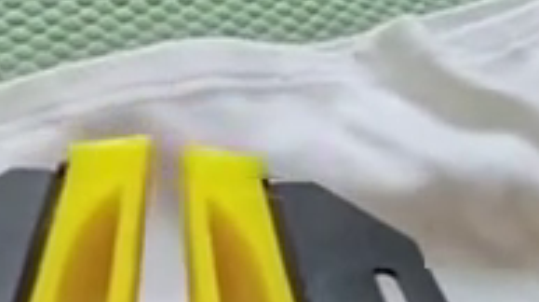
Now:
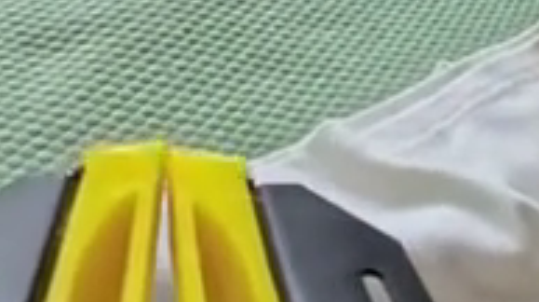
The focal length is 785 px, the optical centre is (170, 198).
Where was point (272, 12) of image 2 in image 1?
out of view
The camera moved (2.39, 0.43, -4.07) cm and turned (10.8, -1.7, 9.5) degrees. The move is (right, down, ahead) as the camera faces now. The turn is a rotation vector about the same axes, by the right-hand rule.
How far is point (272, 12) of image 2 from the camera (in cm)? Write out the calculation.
Same point in image 1: out of view, so can't triangulate
Estimated depth ≈ 42.5 cm
